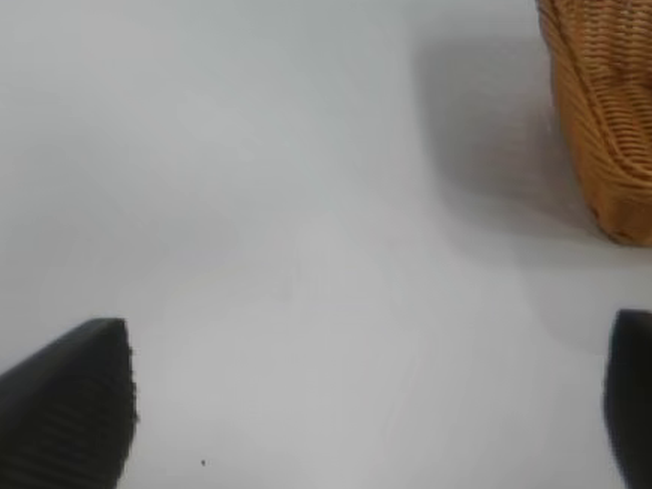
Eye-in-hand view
how far away is the surface at <185, 279> from the camera in this shot
Use cm.
43
how far away is the basket @ <624, 167> from the camera in this shot
Use cm.
37
how far away is the surface at <469, 204> from the camera in this shot
Use cm.
46
how far away is the surface at <291, 251> from the camera in this shot
Use cm.
44
how far away is the surface at <195, 153> from the camera in this shot
Use cm.
48
how far away is the surface at <598, 12> from the camera in this shot
Use cm.
49
Compared with the surface at <135, 465>, is the surface at <168, 278> farther from the camera?
Yes.
